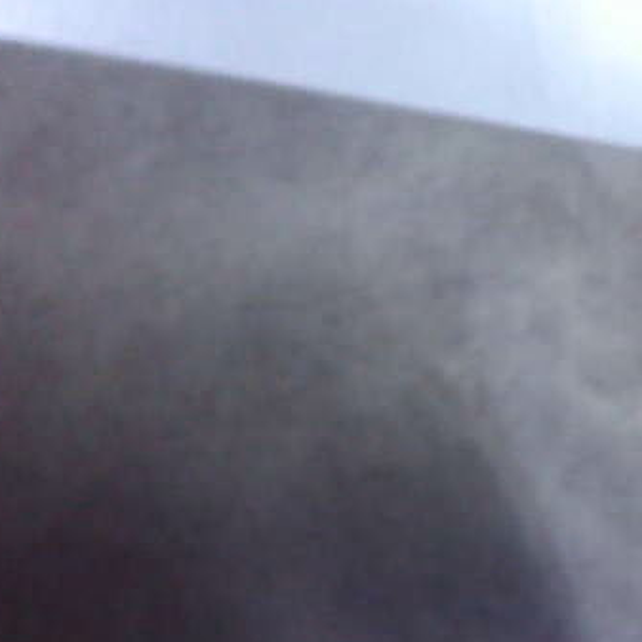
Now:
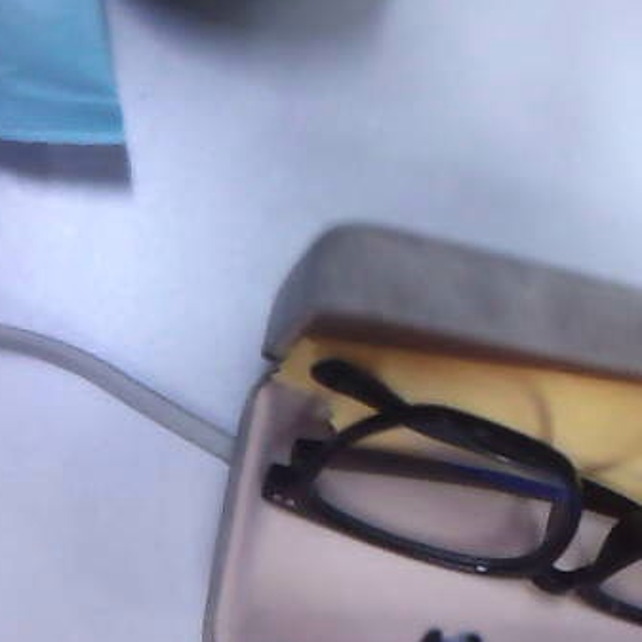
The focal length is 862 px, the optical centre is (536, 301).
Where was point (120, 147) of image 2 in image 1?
out of view
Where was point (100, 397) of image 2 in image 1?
out of view
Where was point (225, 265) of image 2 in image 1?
out of view
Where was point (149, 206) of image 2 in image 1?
out of view
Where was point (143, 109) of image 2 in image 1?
out of view
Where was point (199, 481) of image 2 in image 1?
out of view
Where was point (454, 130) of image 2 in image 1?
out of view
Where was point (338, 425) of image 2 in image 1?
out of view
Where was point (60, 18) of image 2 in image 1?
out of view
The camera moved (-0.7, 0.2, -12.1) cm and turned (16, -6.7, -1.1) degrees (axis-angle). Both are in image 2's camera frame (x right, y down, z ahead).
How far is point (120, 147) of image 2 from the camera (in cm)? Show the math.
In image 1: out of view, so can't triangulate
Depth ≈ 20.0 cm
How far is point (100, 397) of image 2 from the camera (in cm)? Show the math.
In image 1: out of view, so can't triangulate
Depth ≈ 19.2 cm
